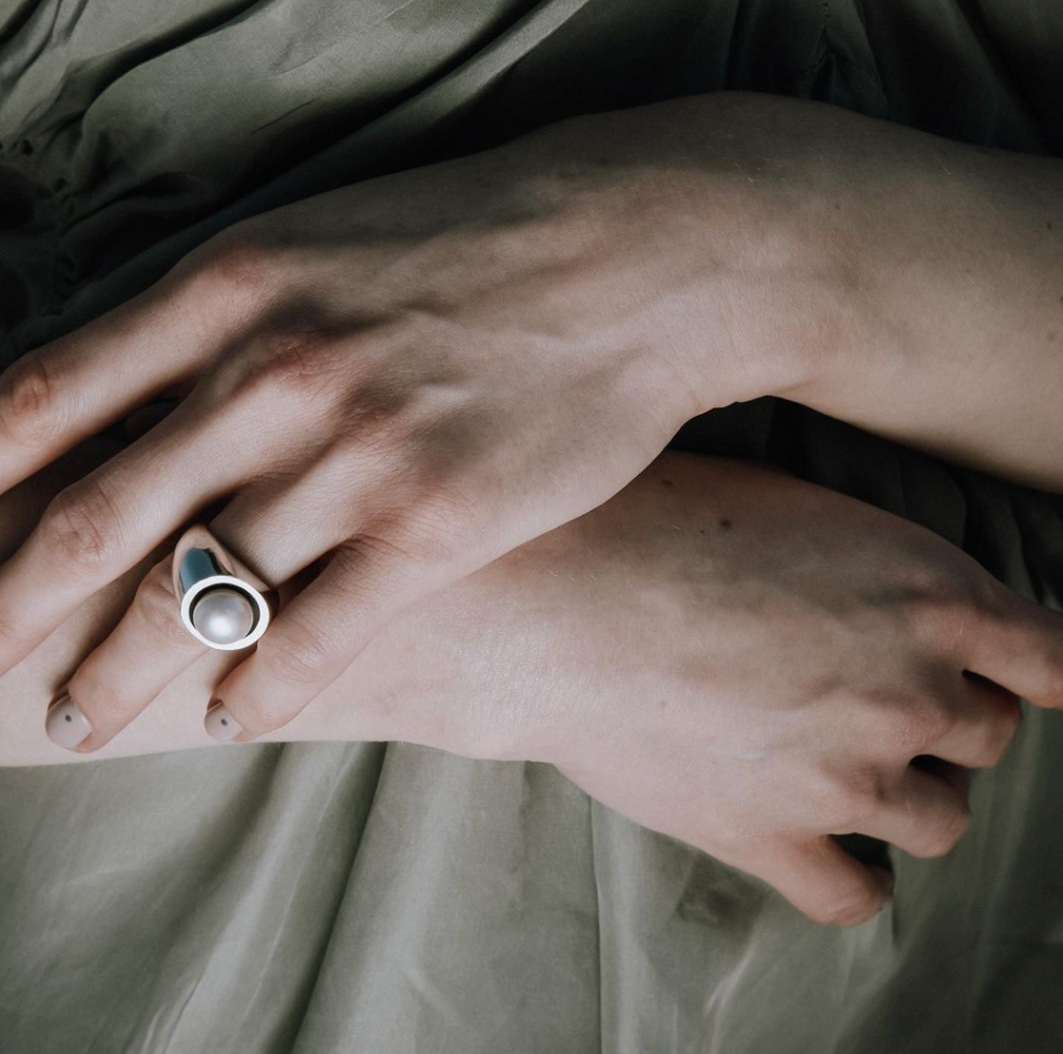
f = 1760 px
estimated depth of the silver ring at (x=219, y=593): 13.9 inches.
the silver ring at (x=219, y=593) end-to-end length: 1.0 inches.
